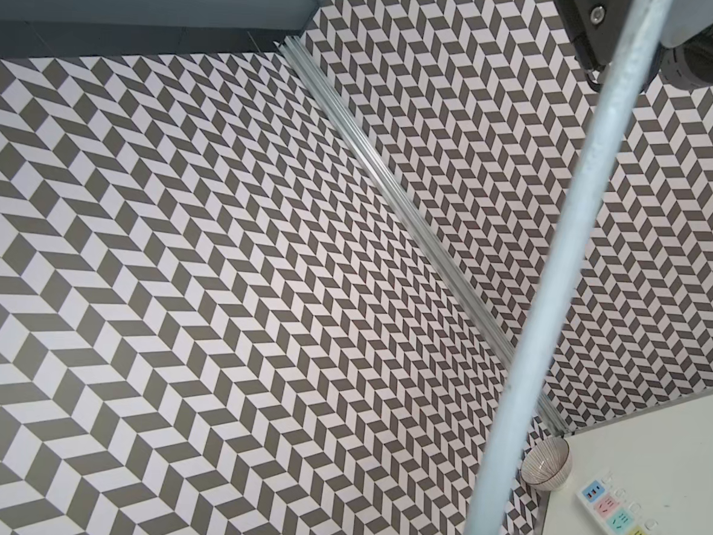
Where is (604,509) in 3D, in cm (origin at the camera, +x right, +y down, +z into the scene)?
(38.8, 35.9, 54.6)

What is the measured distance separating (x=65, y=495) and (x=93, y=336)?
12.9 centimetres

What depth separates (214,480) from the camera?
1.433 feet

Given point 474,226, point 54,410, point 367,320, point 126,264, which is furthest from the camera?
point 474,226

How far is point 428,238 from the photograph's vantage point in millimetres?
834

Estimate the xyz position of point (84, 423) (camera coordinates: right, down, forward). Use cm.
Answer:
(-23.1, 13.1, 40.4)

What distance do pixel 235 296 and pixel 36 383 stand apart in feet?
0.634

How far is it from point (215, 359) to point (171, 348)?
44 millimetres

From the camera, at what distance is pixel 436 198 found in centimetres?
81.3

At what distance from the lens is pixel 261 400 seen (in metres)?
0.500

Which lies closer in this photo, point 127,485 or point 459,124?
point 127,485

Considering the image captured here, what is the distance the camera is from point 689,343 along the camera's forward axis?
0.645 meters

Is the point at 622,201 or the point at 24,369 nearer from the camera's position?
the point at 24,369

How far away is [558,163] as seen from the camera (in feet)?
2.152

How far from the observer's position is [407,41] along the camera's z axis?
727mm

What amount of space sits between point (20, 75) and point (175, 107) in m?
0.140

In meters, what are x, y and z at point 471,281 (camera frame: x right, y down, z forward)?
(0.250, 0.029, 0.839)

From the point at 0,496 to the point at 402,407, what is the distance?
431 millimetres

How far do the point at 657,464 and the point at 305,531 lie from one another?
56.3 centimetres

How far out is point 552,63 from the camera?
0.605 m

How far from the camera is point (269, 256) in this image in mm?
592

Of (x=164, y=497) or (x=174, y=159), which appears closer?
(x=164, y=497)

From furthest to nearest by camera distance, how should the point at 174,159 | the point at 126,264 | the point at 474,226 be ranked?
the point at 474,226
the point at 174,159
the point at 126,264
